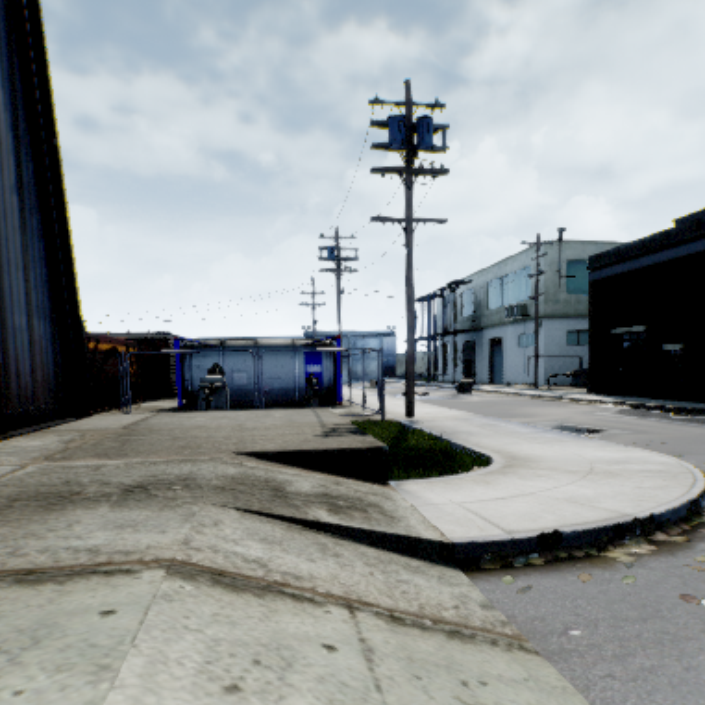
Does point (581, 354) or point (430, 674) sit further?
point (581, 354)

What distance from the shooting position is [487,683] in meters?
2.79

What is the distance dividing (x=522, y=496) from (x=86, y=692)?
5.88m

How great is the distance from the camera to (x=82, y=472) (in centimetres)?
645

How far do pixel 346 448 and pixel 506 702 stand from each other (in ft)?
18.0

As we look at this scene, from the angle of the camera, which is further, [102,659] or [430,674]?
[430,674]

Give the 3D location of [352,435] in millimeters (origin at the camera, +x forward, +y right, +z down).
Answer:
(9472, 14, 1406)

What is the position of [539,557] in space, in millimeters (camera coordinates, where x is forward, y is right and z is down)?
(5168, 1717, 1903)

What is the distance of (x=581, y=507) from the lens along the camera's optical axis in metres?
6.32

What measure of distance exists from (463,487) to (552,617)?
11.9 feet

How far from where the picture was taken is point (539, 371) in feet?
138

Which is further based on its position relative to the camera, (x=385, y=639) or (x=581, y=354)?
(x=581, y=354)

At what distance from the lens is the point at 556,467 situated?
8952mm

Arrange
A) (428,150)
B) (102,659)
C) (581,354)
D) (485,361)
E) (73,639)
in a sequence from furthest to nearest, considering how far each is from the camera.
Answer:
(485,361), (581,354), (428,150), (73,639), (102,659)

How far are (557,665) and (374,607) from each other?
1.14 m

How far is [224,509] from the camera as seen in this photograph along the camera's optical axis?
4799 millimetres

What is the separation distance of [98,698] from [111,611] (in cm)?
77

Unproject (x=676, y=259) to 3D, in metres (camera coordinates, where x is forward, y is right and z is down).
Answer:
(24.28, 13.16, -3.56)

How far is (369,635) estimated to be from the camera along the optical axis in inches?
118

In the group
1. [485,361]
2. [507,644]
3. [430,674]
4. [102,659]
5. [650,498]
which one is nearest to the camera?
[102,659]

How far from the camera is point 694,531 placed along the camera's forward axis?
234 inches

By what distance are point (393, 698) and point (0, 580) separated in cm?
217

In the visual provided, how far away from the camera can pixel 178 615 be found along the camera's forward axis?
8.64 ft
